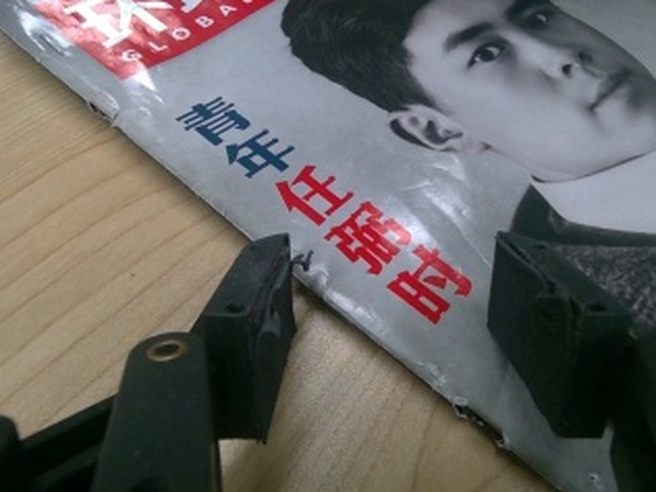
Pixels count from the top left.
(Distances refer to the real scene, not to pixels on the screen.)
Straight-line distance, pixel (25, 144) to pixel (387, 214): four inches.
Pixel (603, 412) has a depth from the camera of three inches.
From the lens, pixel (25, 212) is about five inches away.
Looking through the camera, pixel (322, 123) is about five inches away.
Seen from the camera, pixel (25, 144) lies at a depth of five inches.
